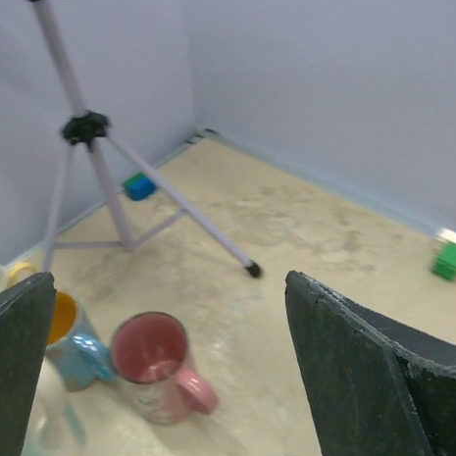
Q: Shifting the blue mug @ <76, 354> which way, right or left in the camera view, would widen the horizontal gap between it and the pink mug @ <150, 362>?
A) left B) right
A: A
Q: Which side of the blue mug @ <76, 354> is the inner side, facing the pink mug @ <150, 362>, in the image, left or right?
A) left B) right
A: B
